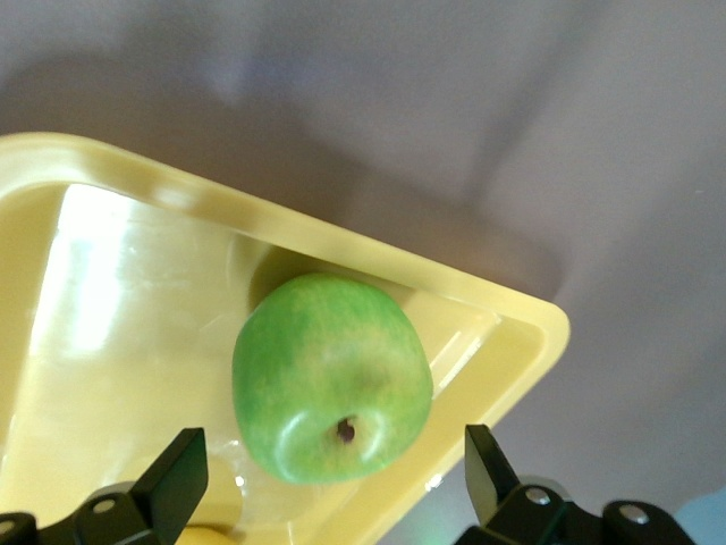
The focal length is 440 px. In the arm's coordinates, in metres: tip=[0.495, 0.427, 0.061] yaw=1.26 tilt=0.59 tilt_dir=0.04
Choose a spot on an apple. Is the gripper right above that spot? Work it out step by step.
Apple: at (334, 388)
Spot straight below the gripper: (336, 434)
Offset right in the picture ~ 0.001 m
Offset up in the picture ~ 0.022 m
Picture right, in the arm's axes = (cos(yaw), sin(yaw)) = (cos(1.26), sin(1.26)) = (0.306, 0.952)
Picture up, in the arm's axes = (-sin(yaw), cos(yaw)) = (-0.952, 0.306)
Move = offset right * picture right + offset up * picture up = 0.001 * (0.306, 0.952) + 0.022 * (-0.952, 0.306) = (-0.021, 0.008) m
Goal = tip + move = (0.495, 0.427) + (-0.021, 0.008) = (0.474, 0.435) m
Length of the move = sqrt((-0.021)**2 + 0.008**2) = 0.022 m
Lined up (within 0.02 m)? 0.022 >= 0.02, so no
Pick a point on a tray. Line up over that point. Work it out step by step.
Tray: at (137, 261)
Spot straight below the gripper: (336, 434)
Offset right in the picture ~ -0.065 m
Offset up in the picture ~ 0.048 m
Picture right, in the arm's axes = (cos(yaw), sin(yaw)) = (cos(1.26), sin(1.26)) = (0.306, 0.952)
Picture up, in the arm's axes = (-sin(yaw), cos(yaw)) = (-0.952, 0.306)
Move = offset right * picture right + offset up * picture up = -0.065 * (0.306, 0.952) + 0.048 * (-0.952, 0.306) = (-0.066, -0.047) m
Goal = tip + move = (0.495, 0.427) + (-0.066, -0.047) = (0.429, 0.380) m
Length of the move = sqrt((-0.066)**2 + (-0.047)**2) = 0.081 m
Lined up already (within 0.02 m)? 0.081 >= 0.02, so no
